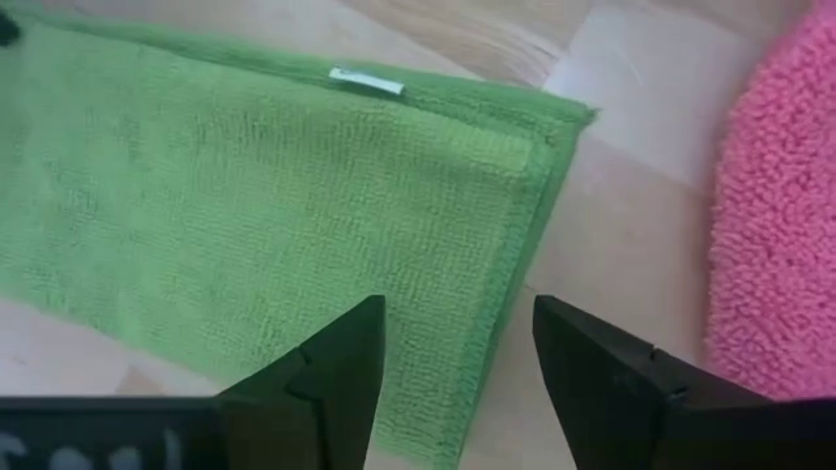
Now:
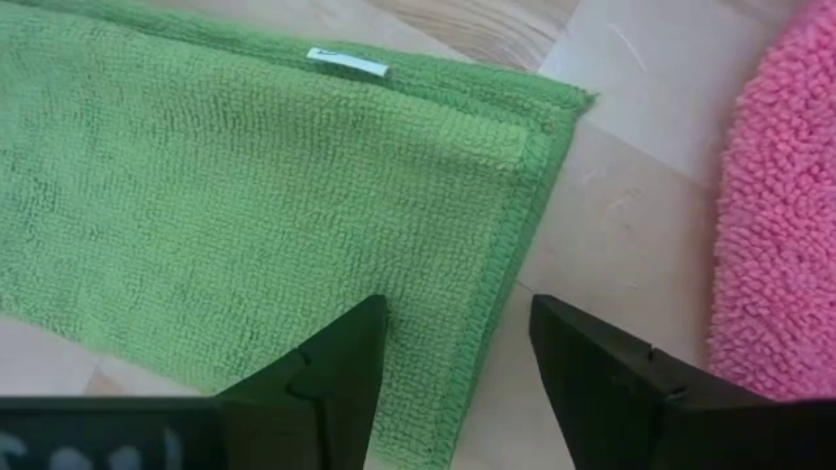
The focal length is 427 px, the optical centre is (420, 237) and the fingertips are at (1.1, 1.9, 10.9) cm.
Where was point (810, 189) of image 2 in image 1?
[798, 197]
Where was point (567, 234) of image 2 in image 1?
[570, 238]
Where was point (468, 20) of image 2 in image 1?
[476, 41]
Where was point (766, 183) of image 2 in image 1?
[755, 191]
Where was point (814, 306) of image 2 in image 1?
[803, 307]
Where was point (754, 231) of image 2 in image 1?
[745, 237]
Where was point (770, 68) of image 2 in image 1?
[758, 84]
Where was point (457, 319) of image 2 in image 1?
[466, 319]
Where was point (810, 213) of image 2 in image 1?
[799, 219]
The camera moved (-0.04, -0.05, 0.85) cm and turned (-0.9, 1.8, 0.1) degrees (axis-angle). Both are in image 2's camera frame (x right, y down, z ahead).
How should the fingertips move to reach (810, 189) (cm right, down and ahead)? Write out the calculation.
Same point in image 1: (798, 197)
Lens distortion: small
Without the rotation = (798, 197) rotated by (0.9, -1.8, -0.1) degrees = (775, 191)
Parallax in x = 775 - 810 = -35 px
Pixels from centre = 775 - 420 = 355 px
Depth = (focal length * move right - pixels from centre * move ahead) / parallax = (427 * (-0.04) - 355 * 0.85) / (-35) = (-17.08 - 301.75) / (-35) = -318.83 / (-35) = 9.1 cm
Right of the camera ≈ 8.5 cm
Down from the camera ≈ -1.0 cm
Offset = (right, down, depth) - fingertips = (8.5, -1.0, 9.1) - (1.1, 1.9, 10.9) = (7.4, -2.9, -1.8) cm
Would the fingertips close on that exact spot? no
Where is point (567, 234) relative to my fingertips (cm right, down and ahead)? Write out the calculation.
Same point in image 1: (570, 238)
Lens distortion: small
Without the rotation = (570, 238) rotated by (0.9, -1.8, -0.1) degrees = (555, 231)
Parallax in x = 555 - 567 = -12 px
Pixels from centre = 555 - 420 = 135 px
Depth = (focal length * move right - pixels from centre * move ahead) / parallax = (427 * (-0.04) - 135 * 0.85) / (-12) = (-17.08 - 114.75) / (-12) = -131.83 / (-12) = 11.0 cm
Right of the camera = (x - centre x) * depth / focal length = (567 - 420) * 11.0 / 427 = 3.8 cm
Down from the camera = (y - centre y) * depth / focal length = (234 - 237) * 11.0 / 427 = -0.1 cm
Offset = (right, down, depth) - fingertips = (3.8, -0.1, 11.0) - (1.1, 1.9, 10.9) = (2.7, -2.0, 0.1) cm
Would the fingertips close on that exact spot? maybe
